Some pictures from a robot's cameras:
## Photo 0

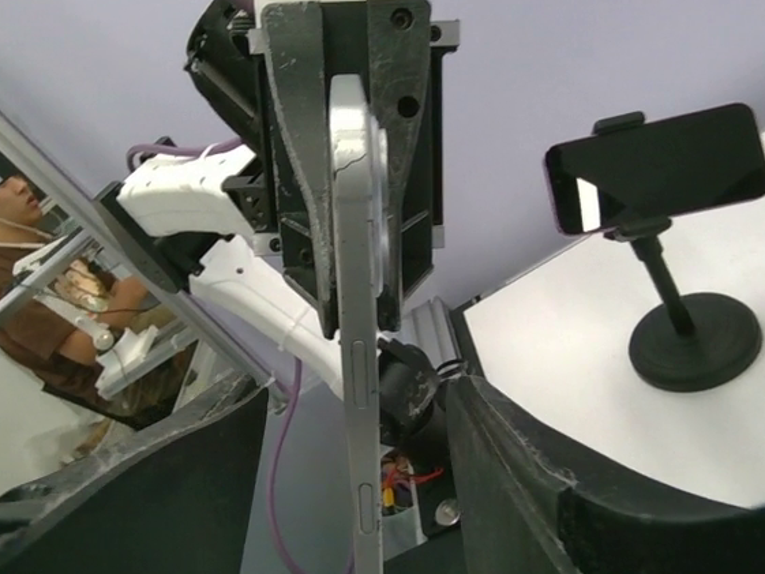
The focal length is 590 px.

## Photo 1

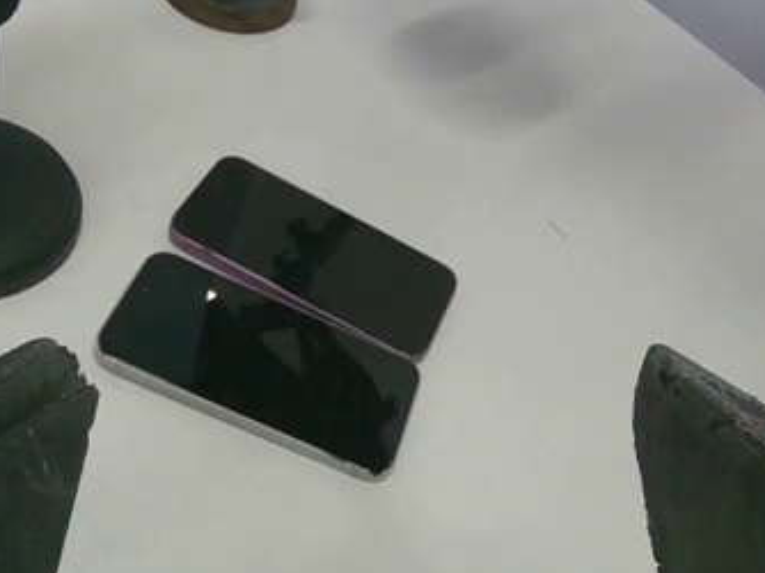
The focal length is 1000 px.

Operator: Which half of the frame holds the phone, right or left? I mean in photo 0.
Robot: right
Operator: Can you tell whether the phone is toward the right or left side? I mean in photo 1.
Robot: left
